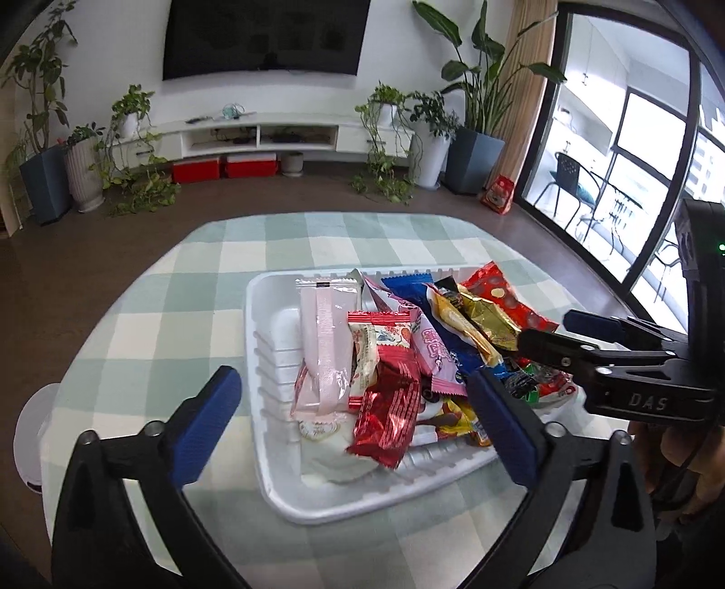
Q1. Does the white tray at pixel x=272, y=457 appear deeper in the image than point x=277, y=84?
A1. nope

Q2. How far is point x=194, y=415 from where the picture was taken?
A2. 7 centimetres

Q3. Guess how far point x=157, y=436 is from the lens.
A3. 6 centimetres

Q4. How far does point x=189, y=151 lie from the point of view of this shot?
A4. 139 centimetres

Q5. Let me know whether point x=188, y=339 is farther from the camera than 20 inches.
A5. nope

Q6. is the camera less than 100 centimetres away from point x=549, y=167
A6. nope

